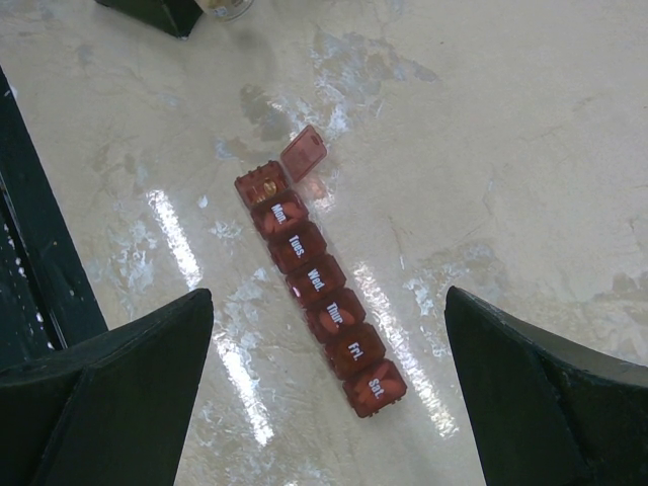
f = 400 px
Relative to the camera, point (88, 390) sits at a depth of 72 millimeters.
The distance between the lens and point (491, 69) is 351 millimeters.
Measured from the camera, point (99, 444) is 75 millimeters away.
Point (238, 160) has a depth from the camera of 333 millimeters.
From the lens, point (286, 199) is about 301 millimeters away.
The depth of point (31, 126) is 340 millimeters.
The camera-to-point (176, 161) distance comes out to 333 millimeters.
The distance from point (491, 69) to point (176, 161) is 286 millimeters.
